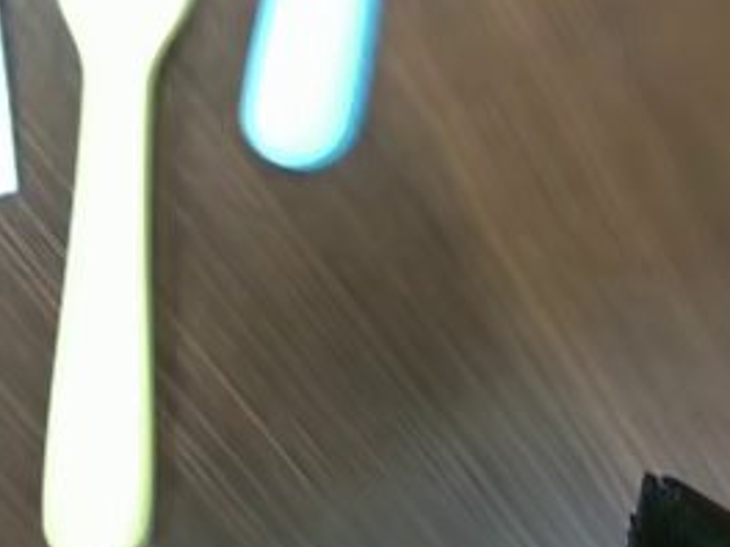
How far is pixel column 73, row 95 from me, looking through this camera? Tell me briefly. Somewhere near 6.6 in.
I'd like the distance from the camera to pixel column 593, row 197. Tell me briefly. It's roughly 7.7 in from the lens.
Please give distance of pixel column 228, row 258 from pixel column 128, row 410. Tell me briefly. Roughly 1.4 in.
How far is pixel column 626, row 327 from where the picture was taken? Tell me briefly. Around 8.0 in.
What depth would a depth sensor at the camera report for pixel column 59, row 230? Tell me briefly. It's about 6.8 in away.
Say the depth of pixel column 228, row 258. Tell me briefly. About 7.1 in from the camera.
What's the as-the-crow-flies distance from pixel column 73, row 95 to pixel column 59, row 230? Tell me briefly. About 1.1 in, straight-line.
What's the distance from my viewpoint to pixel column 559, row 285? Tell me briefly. It's about 7.8 in away.
